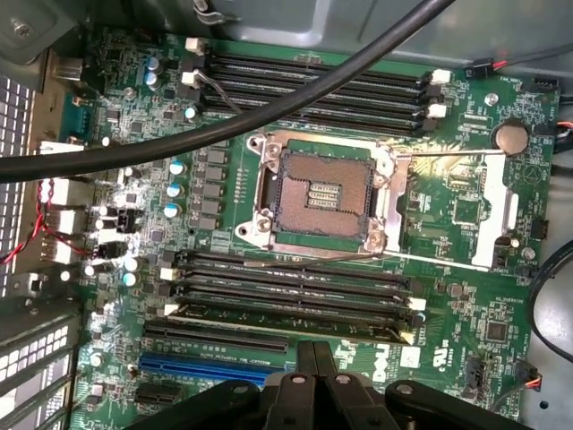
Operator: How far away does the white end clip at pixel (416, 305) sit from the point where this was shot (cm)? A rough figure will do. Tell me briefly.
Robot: Estimated at 21 cm.
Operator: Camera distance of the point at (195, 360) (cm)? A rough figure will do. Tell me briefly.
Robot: Depth: 22 cm.
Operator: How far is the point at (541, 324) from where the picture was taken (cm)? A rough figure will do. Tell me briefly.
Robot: It's roughly 23 cm from the lens.
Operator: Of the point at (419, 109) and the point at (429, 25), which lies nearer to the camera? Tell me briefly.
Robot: The point at (429, 25) is in front.
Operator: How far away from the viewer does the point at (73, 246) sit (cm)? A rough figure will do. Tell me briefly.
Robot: Somewhere near 21 cm.
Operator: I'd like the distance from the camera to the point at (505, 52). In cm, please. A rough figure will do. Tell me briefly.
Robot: Approximately 20 cm.
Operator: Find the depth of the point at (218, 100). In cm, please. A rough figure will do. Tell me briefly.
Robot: Depth: 22 cm.
